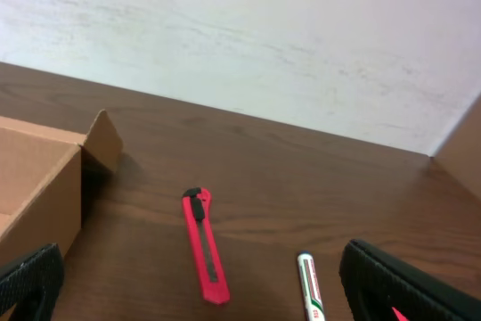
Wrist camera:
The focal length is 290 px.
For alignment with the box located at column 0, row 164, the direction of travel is left.
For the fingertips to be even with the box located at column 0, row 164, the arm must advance 15cm.
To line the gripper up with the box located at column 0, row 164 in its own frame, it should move 18cm left and 4cm down.
